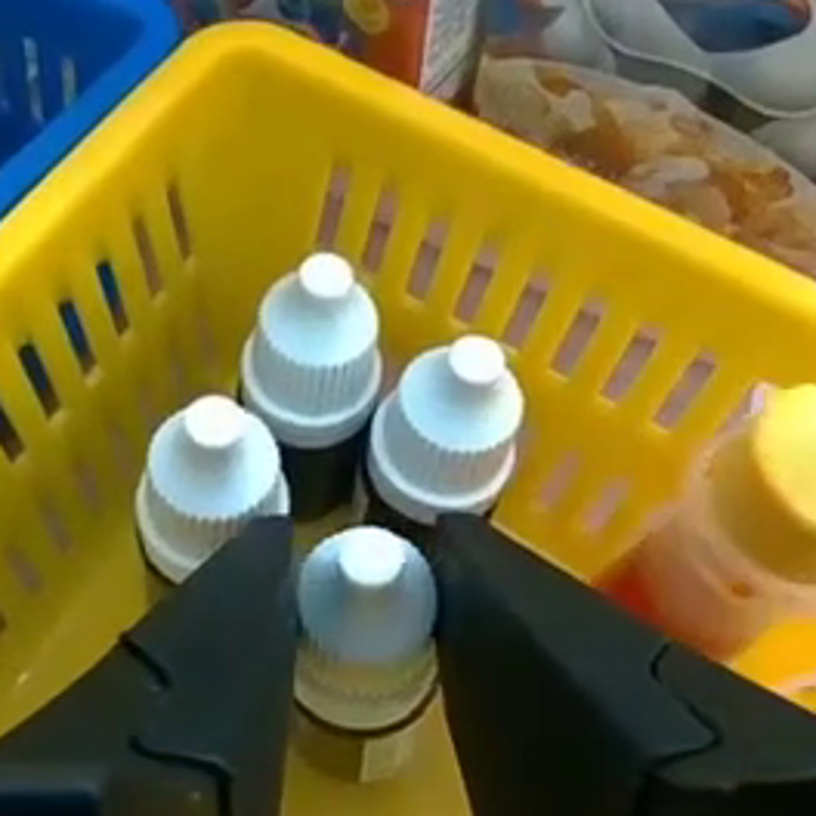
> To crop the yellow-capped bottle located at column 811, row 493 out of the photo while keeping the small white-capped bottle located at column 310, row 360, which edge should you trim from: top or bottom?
bottom
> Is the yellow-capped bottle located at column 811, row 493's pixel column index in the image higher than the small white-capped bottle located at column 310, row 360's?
yes
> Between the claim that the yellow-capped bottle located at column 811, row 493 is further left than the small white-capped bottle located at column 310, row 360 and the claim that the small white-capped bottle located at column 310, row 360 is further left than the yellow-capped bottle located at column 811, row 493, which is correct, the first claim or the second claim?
the second claim
